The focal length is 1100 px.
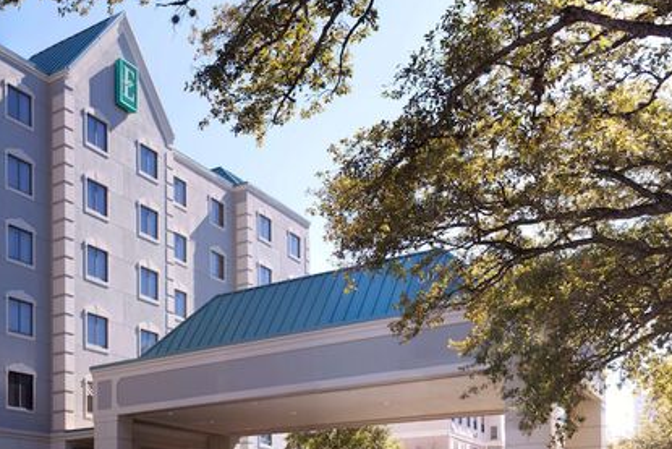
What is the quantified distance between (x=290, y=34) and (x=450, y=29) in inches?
76.6

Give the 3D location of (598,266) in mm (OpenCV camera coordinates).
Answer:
(4261, 688, 18108)

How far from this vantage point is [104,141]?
41.5 m

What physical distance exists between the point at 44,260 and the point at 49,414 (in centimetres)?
541

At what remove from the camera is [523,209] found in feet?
54.2

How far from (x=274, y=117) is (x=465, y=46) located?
2.49 metres

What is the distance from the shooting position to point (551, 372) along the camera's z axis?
18.3m

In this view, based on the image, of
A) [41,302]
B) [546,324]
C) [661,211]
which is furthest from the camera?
[41,302]

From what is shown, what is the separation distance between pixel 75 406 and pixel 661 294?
984 inches

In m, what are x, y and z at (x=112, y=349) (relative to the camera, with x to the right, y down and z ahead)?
(-8.39, 4.68, 40.86)

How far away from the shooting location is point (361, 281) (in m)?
30.5

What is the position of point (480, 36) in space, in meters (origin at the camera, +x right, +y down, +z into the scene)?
(1.61, -2.10, 12.43)

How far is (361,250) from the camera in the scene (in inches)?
611

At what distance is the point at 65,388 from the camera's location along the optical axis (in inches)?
1487

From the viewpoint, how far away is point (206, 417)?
35.7 meters

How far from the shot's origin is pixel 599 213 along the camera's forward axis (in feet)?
50.1

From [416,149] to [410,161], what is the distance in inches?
8.6

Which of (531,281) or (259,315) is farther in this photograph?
(259,315)

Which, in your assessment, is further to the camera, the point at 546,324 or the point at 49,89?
the point at 49,89

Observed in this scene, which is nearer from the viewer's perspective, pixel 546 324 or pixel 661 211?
pixel 661 211

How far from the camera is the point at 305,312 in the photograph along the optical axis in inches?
1222

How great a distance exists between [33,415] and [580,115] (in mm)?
26801

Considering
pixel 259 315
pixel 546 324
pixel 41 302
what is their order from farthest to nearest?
1. pixel 41 302
2. pixel 259 315
3. pixel 546 324
